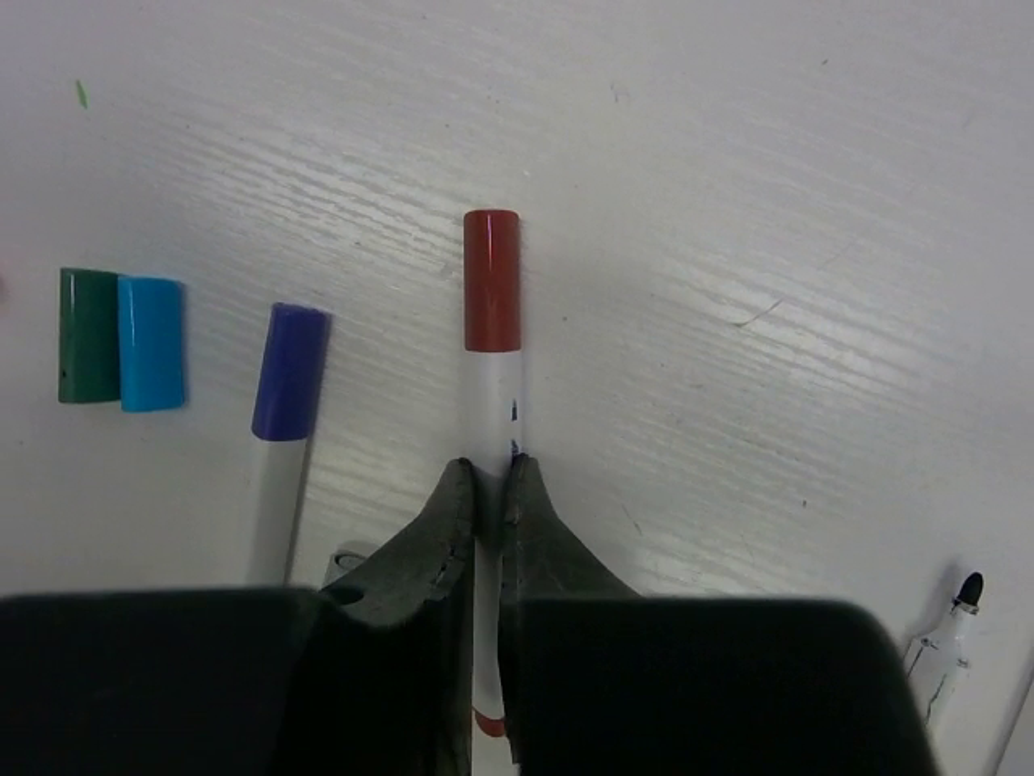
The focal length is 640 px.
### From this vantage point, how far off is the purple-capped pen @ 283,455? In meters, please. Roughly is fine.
Roughly 0.15 m from the viewpoint.

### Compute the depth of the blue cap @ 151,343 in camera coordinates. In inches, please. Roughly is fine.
The blue cap @ 151,343 sits about 5 in away.

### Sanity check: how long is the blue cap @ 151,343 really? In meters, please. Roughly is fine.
0.03 m.

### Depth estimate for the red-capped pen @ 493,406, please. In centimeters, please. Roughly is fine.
About 14 cm from the camera.

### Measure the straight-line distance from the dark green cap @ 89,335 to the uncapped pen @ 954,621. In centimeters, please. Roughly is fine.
Approximately 21 cm.

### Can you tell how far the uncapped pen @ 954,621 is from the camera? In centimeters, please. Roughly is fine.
Around 15 cm.

